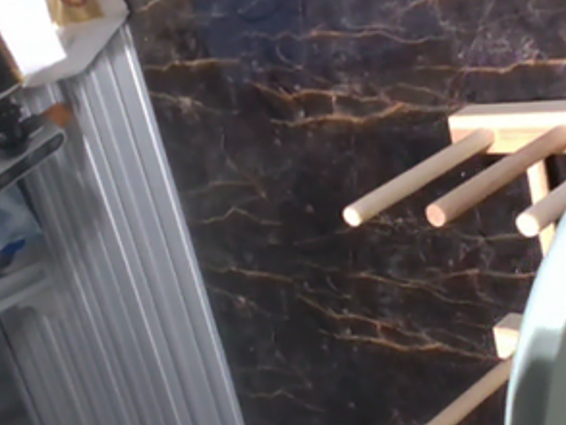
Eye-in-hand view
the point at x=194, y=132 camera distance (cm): 59.1
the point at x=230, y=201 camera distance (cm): 59.4
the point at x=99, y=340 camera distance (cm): 82.4
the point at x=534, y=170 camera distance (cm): 38.9
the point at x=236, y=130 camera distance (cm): 56.0
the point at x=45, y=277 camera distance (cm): 83.7
